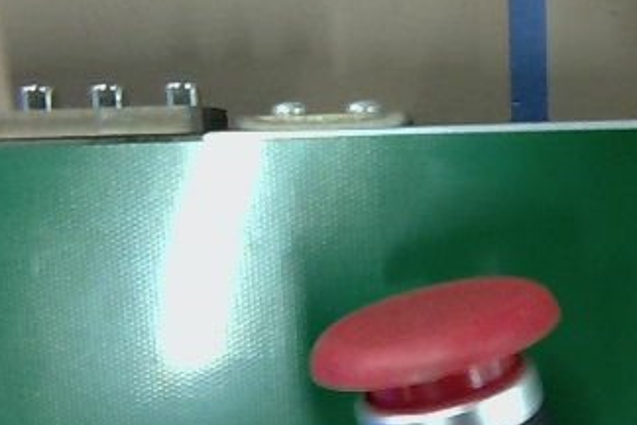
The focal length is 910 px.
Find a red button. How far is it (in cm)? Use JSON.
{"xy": [453, 329], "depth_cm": 15.0}
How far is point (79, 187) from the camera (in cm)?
17.8
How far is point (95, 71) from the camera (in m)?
0.243
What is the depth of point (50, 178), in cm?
17.8
